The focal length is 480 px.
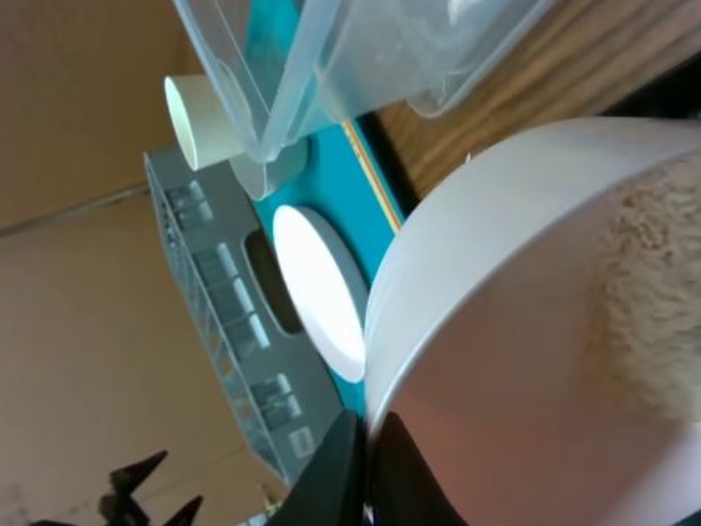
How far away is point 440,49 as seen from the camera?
19.3cm

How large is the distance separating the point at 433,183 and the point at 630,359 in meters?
0.159

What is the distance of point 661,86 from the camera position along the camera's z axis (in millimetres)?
148

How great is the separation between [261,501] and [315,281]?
744 mm

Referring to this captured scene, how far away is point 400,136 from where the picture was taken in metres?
0.289

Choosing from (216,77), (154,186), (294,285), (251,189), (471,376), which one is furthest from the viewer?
(154,186)

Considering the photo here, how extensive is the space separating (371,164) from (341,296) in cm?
17.8

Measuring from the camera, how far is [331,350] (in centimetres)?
51.1

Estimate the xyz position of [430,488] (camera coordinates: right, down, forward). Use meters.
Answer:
(0.011, 0.030, 0.063)

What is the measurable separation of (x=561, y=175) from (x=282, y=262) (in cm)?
45.6

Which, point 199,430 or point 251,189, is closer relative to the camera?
point 251,189

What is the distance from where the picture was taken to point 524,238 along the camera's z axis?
71 millimetres

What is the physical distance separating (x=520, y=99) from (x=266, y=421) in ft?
1.699

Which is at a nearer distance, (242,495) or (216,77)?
(216,77)

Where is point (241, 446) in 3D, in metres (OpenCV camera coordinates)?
(-0.236, 0.398, 1.045)

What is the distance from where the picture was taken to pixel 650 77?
5.96 inches

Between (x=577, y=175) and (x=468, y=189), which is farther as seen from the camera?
(x=468, y=189)

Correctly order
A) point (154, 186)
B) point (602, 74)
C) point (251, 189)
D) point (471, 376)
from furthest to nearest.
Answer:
point (154, 186)
point (251, 189)
point (602, 74)
point (471, 376)

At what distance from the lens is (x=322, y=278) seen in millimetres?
480

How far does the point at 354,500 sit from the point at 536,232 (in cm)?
4.7

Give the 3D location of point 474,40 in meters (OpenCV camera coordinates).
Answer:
(0.051, -0.091, 0.193)

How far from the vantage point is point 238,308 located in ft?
2.069

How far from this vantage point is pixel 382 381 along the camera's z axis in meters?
0.083
